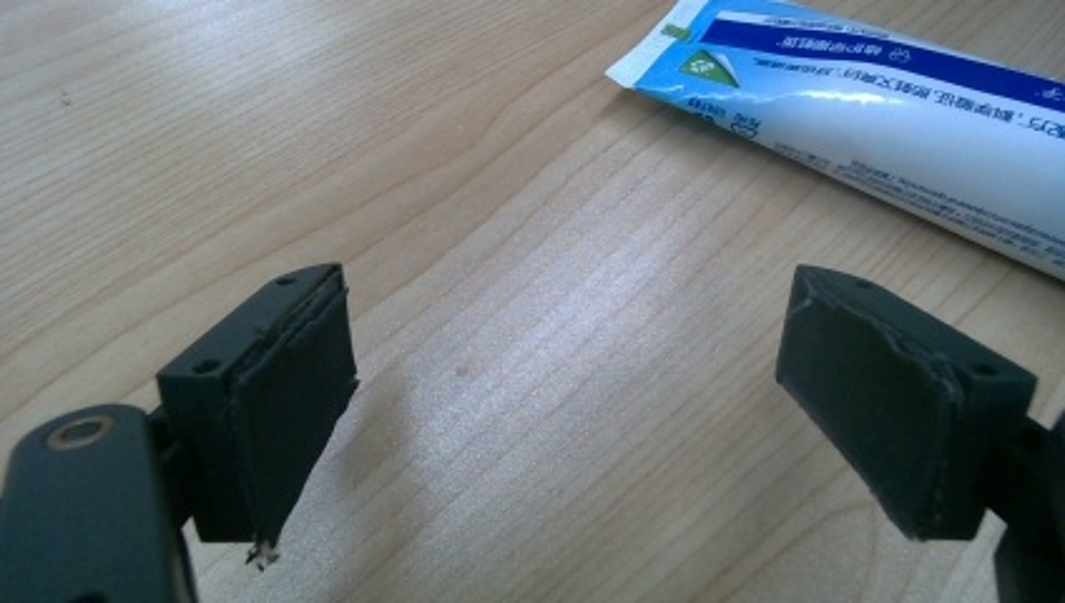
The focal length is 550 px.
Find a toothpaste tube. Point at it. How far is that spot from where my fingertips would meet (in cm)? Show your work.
Where the fingertips would meet: at (581, 311), depth: about 11.2 cm
Toothpaste tube: at (933, 126), depth: about 11.9 cm
Forward = object depth - fingertip depth = 11.9 - 11.2 = 0.7 cm
Right of the fingertips: about 7.8 cm
Down from the fingertips: about -4.1 cm
Distance = sqrt(forward^2 + right^2 + down^2) = sqrt(0.7^2 + 7.8^2 + (-4.1)^2) = 8.8 cm
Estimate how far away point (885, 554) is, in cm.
10.4
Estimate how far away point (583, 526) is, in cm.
10.6
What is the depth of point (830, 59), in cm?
13.3
